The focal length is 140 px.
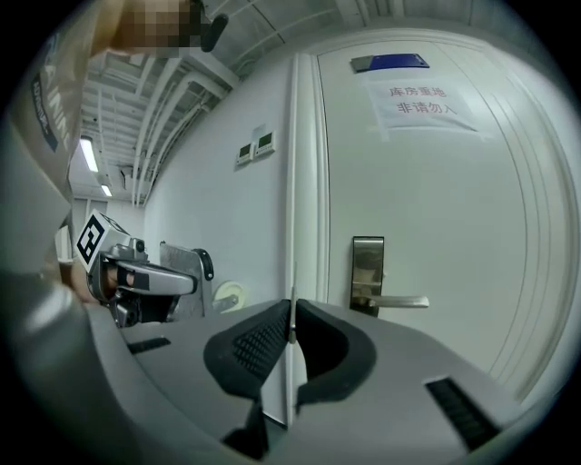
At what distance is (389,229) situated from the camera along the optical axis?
0.271 meters

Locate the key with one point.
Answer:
(292,312)

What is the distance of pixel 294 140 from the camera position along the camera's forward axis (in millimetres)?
381

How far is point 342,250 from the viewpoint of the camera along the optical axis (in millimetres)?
324

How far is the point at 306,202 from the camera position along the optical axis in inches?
14.27

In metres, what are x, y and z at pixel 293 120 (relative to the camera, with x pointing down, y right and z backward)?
(-0.372, 0.006, -0.388)

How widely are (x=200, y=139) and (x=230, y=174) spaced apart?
2.636 feet

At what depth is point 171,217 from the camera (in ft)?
3.720

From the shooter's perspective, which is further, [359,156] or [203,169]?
[203,169]

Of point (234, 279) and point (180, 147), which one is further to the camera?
point (180, 147)

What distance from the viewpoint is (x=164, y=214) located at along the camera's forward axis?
4.425 feet

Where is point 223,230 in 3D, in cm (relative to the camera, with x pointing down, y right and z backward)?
(-0.4, -30.4, -57.6)

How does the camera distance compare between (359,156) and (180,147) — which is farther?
(180,147)

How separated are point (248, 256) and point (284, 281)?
172 millimetres

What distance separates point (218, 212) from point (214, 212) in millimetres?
39

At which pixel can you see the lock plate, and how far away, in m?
(368, 273), 0.279 m

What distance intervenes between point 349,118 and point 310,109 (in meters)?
0.146

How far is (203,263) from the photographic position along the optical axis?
314 mm

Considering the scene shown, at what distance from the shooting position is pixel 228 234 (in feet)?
1.823
